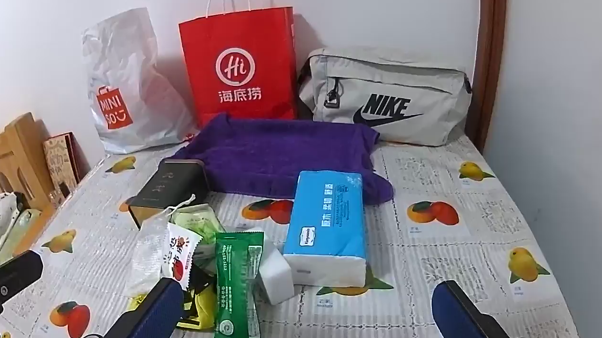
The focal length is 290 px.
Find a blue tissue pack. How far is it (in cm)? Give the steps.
Location: (324, 250)
Opposite edges: (288, 228), (364, 228)
Size in the image = 364 - 288 = 76 px
Actual size ≈ 8.5 cm
Distance = focal length * actual size / size in the image = 290 * 8.5 / 76 = 32.4 cm
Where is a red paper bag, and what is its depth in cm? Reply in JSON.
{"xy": [239, 54], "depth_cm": 54.6}
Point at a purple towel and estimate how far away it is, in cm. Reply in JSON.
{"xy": [247, 155], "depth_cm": 56.0}
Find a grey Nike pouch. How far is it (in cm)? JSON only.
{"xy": [406, 97], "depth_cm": 54.5}
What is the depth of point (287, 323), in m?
0.29
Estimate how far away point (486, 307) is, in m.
0.28
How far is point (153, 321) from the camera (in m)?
0.08
